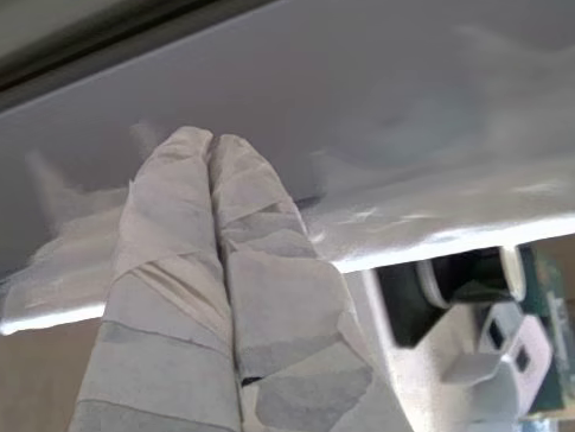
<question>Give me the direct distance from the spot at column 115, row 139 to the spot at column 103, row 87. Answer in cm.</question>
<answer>About 1.6 cm</answer>
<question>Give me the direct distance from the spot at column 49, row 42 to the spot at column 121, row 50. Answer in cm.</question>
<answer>About 2.2 cm</answer>
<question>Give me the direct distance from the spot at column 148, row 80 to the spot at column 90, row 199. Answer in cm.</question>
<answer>About 4.4 cm</answer>
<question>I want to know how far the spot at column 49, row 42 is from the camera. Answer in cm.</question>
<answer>About 21.4 cm</answer>
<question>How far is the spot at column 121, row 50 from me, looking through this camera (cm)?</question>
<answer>About 21.4 cm</answer>
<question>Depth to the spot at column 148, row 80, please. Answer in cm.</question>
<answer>About 21.2 cm</answer>
